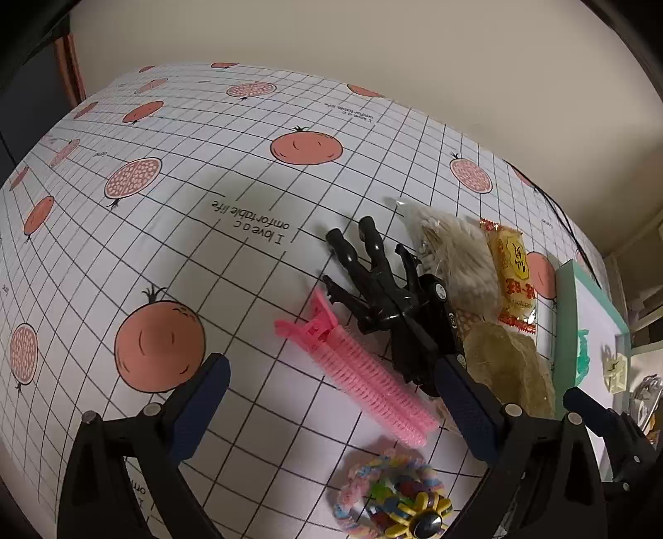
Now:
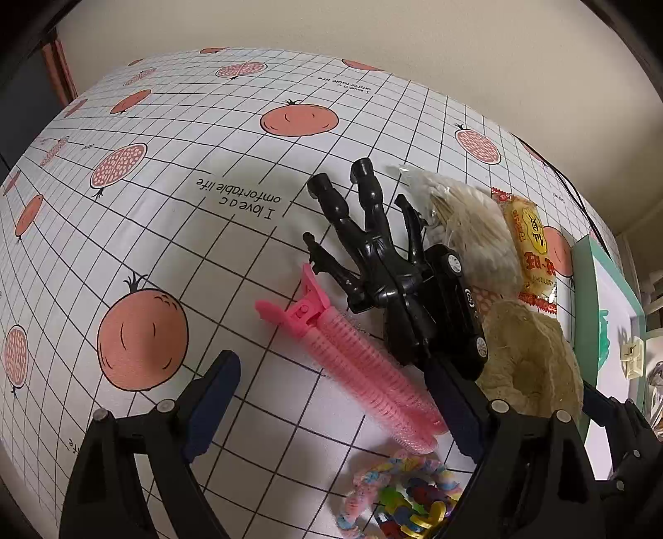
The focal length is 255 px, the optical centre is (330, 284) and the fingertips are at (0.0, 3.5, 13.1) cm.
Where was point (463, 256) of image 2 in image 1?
[448, 282]
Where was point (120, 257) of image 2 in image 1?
[138, 269]
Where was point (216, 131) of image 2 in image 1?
[229, 153]
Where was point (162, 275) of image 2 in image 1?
[180, 289]
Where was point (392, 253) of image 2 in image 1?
[392, 284]
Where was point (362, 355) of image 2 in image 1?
[363, 366]
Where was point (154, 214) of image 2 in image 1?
[171, 231]
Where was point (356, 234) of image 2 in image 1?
[363, 273]
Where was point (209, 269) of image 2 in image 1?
[225, 287]
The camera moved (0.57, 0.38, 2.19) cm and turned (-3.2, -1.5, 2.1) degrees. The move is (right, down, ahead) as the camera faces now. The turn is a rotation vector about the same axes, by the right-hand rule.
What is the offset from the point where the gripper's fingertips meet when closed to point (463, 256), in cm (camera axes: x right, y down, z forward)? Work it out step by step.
Same point in image 1: (448, 282)
Lens distortion: too large to triangulate
Estimated depth ~ 13.4 cm
Right of the camera ~ 7.7 cm
Down from the camera ~ -1.7 cm
Offset = (right, down, depth) - fingertips = (7.7, -1.7, 13.4) - (0.0, 3.5, 13.1) = (7.7, -5.2, 0.3) cm
Would the fingertips close on that exact spot? no
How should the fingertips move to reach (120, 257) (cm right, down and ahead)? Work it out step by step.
Same point in image 1: (138, 269)
Lens distortion: too large to triangulate
Estimated depth ~ 12.9 cm
Right of the camera ~ -14.3 cm
Down from the camera ~ -1.9 cm
Offset = (right, down, depth) - fingertips = (-14.3, -1.9, 12.9) - (0.0, 3.5, 13.1) = (-14.3, -5.4, -0.2) cm
Would the fingertips close on that exact spot? no
